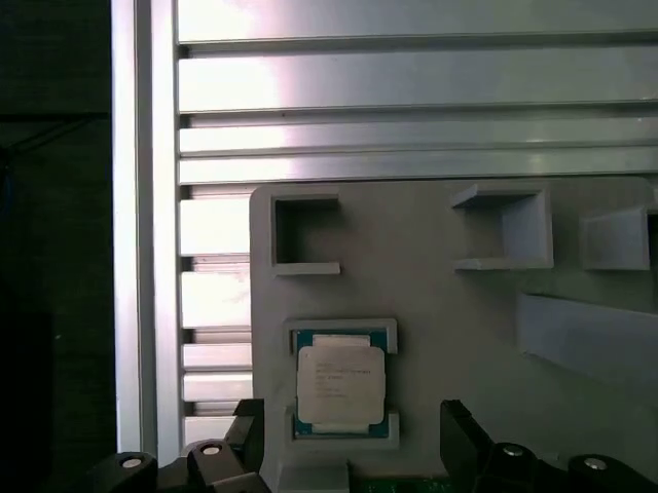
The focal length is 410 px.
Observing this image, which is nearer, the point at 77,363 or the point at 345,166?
the point at 345,166

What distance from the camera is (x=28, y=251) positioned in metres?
1.07

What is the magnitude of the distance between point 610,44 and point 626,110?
0.127ft

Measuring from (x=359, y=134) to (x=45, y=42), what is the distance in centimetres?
126.4

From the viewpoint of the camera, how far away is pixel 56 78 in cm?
108.4

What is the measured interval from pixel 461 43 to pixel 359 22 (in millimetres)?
59

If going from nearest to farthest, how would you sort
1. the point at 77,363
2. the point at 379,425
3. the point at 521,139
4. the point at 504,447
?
1. the point at 504,447
2. the point at 379,425
3. the point at 521,139
4. the point at 77,363

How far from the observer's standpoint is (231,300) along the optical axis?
0.739 ft

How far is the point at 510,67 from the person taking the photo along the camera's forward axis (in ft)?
0.74

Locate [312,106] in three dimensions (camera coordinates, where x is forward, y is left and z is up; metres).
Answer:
(0.227, 0.008, 0.080)

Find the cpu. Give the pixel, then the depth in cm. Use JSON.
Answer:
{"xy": [339, 385], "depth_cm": 20.0}

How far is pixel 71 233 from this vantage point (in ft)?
3.52

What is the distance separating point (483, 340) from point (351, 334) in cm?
7.2

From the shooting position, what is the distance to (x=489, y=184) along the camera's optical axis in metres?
0.18

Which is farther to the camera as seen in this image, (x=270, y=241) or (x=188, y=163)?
(x=188, y=163)

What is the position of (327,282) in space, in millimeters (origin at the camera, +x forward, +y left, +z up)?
(218, 0, -17)

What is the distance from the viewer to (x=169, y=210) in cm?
22.7

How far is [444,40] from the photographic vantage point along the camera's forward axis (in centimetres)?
22.8
